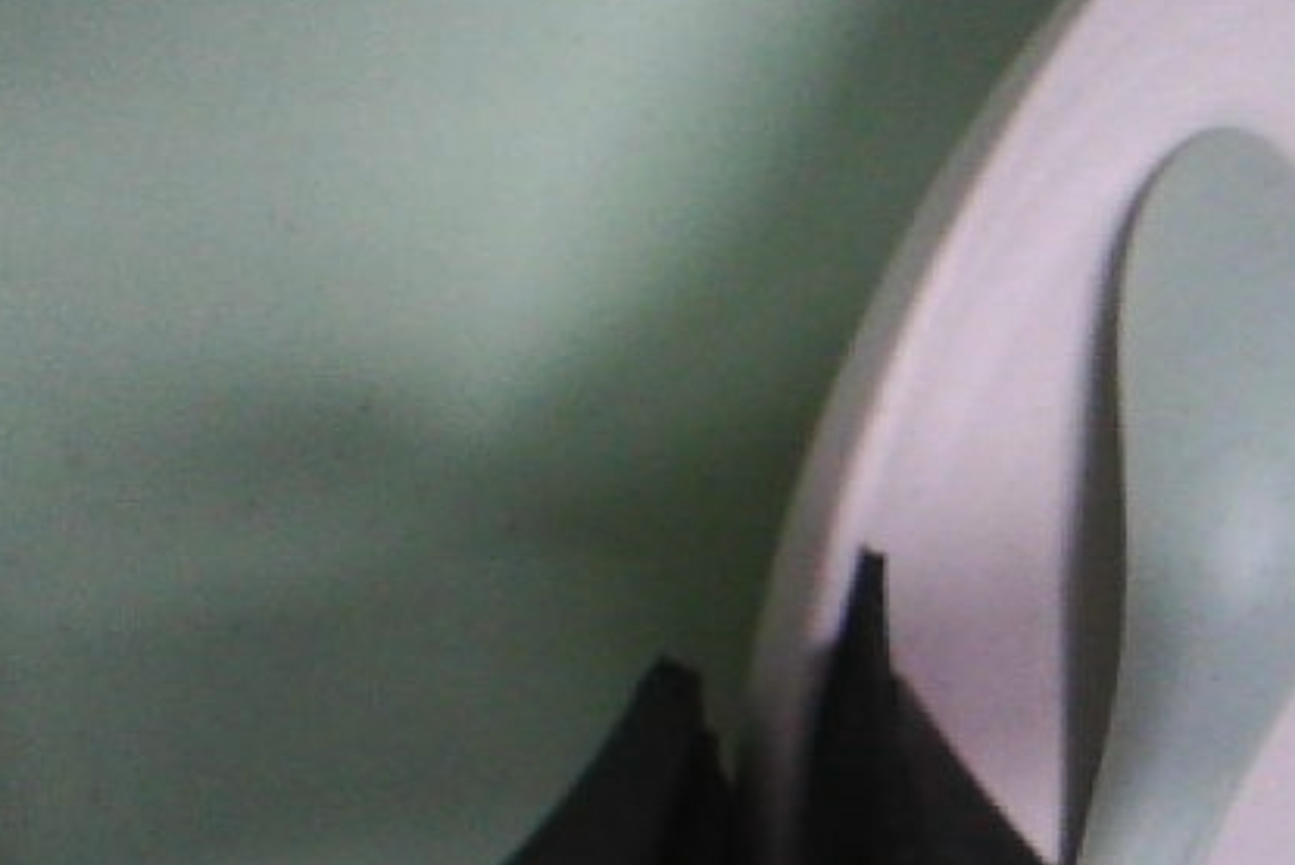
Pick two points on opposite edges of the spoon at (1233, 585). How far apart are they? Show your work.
Physical span ≈ 7.9 cm
Edges: (1216, 836), (1265, 141)
Span in pixels = √((1265 - 1216)² + (836 - 141)²) = 697 px
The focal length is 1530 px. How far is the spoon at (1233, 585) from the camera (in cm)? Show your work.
Distance = focal length × physical span / span in pixels = 1530 × 7.9 / 697 = 17.3 cm
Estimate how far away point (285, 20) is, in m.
0.127
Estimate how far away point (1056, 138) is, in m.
0.147
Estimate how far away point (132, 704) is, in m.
0.121
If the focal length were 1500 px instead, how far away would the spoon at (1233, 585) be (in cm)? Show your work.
Distance = focal length × physical span / span in pixels = 1500 × 7.9 / 697 = 17.0 cm
